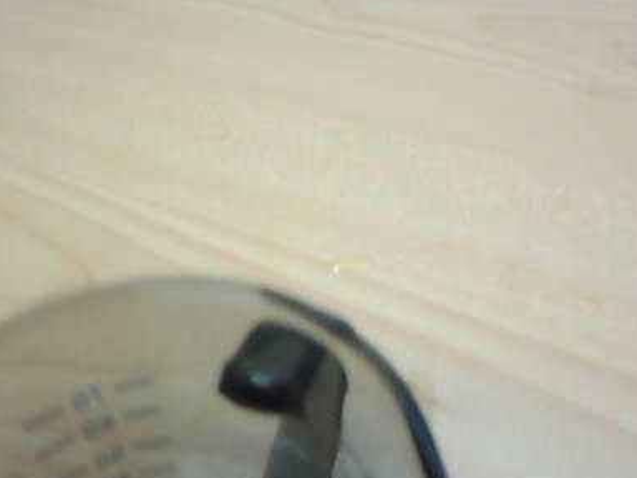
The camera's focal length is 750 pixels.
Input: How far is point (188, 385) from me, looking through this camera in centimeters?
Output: approx. 16.1 cm
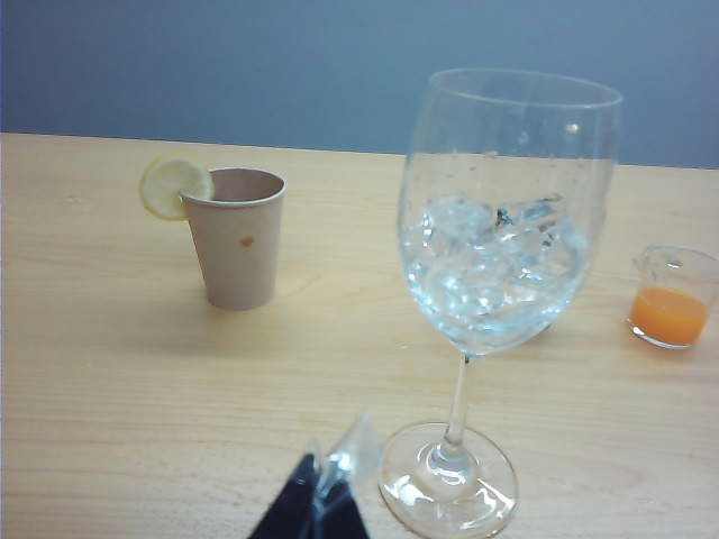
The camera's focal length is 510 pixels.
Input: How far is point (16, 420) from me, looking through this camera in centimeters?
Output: approx. 29.1 cm
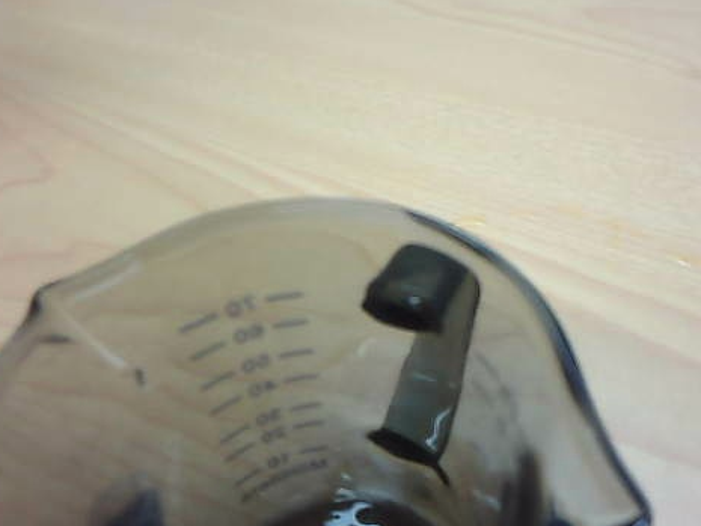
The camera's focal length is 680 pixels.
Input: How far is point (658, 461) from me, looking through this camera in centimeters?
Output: approx. 12.5 cm
